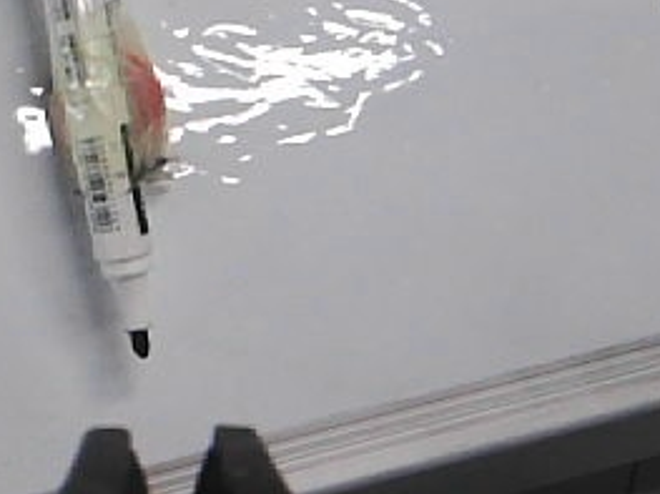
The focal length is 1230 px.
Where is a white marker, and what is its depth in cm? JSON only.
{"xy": [86, 71], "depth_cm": 28.9}
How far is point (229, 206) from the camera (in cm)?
32.2
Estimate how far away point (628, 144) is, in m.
0.343
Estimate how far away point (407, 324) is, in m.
0.333
